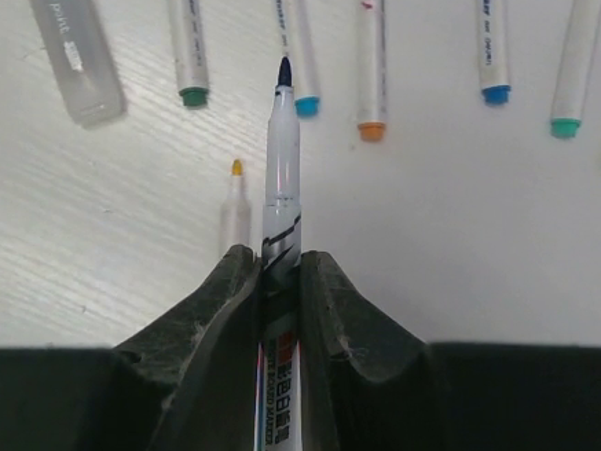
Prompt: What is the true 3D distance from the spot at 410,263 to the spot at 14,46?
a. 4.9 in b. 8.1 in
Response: b

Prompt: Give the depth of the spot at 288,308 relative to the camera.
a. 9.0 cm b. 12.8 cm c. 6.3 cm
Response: b

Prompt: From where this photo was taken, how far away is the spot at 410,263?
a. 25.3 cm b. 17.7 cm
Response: a

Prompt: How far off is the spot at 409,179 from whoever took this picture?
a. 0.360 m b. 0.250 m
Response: b

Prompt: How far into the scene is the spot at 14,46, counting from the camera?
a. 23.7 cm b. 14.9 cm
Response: a

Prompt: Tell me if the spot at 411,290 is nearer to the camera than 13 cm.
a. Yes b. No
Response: b

